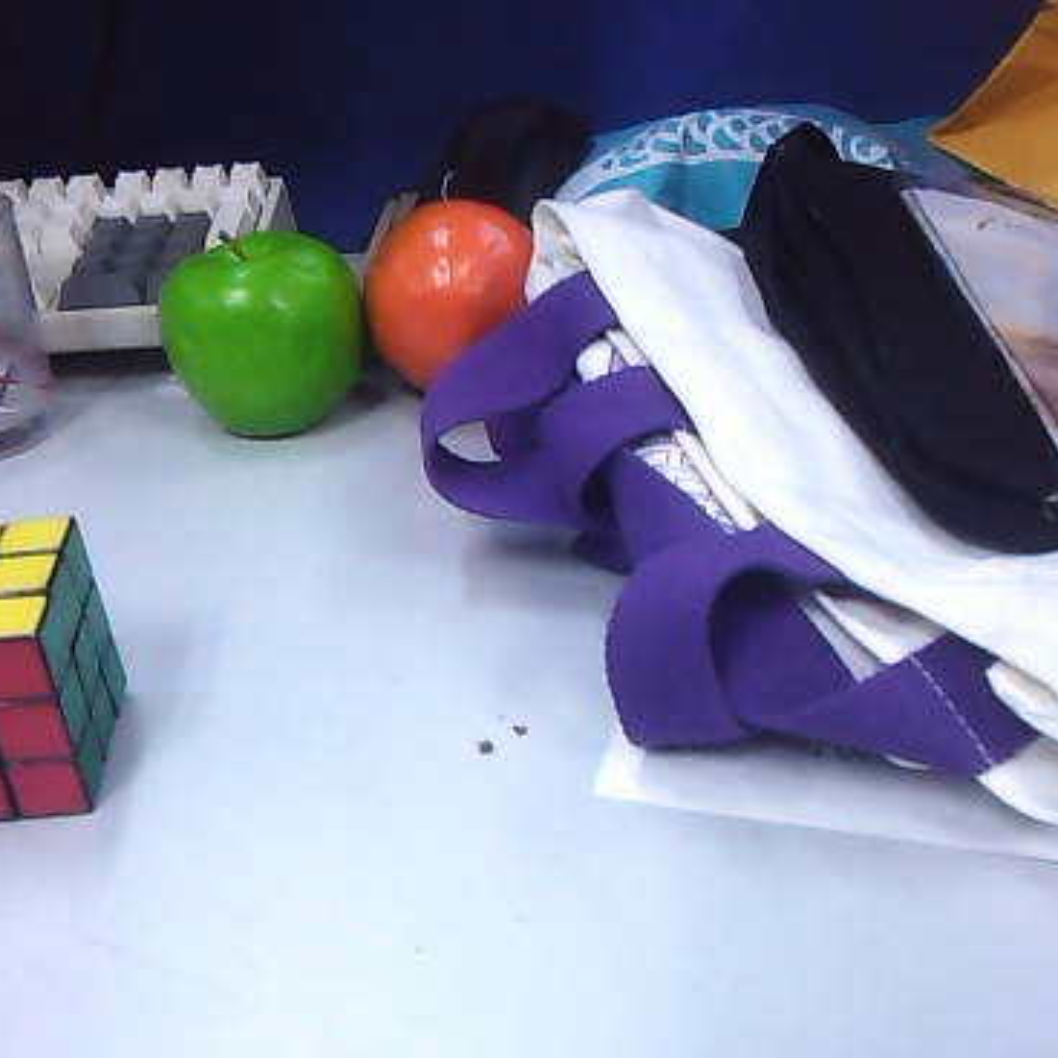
Q: How wide is the green apple from the gripper's point of view?
A: around 7.5 cm
Q: Report the depth value at the purple strap seen at x=719, y=661.
A: around 30.4 cm
Q: How far away from the viewer does the green apple sit?
A: around 48.8 cm
